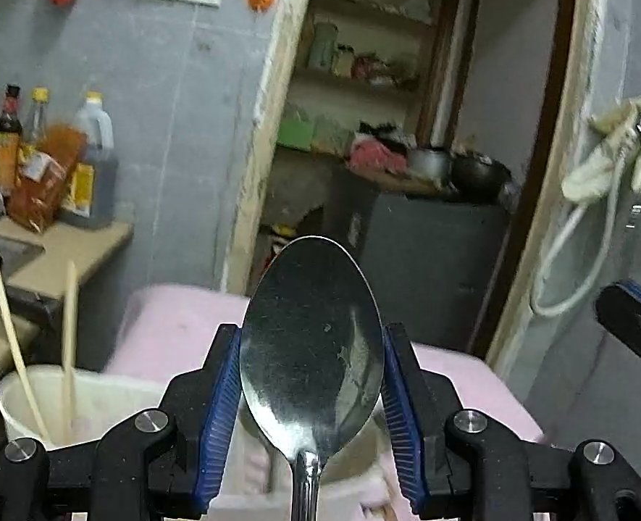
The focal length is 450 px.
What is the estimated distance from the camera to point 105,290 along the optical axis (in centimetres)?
89.0

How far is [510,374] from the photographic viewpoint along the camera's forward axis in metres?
1.107

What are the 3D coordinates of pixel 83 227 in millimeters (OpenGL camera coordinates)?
(-440, 56, -743)

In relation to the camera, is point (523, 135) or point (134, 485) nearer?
point (134, 485)

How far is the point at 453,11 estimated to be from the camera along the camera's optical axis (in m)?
1.892

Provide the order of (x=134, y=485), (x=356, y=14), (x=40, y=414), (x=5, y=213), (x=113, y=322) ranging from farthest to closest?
(x=356, y=14), (x=113, y=322), (x=5, y=213), (x=40, y=414), (x=134, y=485)

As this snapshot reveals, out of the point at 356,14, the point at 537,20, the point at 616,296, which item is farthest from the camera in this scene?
the point at 356,14

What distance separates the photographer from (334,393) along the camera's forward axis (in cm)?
10.7

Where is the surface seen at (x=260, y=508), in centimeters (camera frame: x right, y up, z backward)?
(-2.4, -10.2, -16.1)

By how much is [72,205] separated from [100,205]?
0.184 feet

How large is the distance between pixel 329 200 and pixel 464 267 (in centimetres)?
58.5

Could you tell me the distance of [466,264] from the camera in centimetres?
141.3

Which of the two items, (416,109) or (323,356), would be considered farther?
(416,109)

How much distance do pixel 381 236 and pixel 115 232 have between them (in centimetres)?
77.8

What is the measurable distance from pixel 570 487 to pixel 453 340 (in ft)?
4.944

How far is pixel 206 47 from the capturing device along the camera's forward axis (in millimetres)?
766

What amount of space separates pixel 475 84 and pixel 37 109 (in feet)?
5.606

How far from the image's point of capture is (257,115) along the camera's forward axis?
83.2 centimetres

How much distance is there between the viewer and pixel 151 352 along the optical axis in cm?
44.3

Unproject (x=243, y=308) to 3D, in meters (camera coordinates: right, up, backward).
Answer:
(-0.102, -0.064, -0.583)

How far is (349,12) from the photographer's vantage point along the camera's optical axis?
1.958m

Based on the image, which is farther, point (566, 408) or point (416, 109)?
point (416, 109)

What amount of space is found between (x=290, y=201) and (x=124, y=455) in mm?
2156
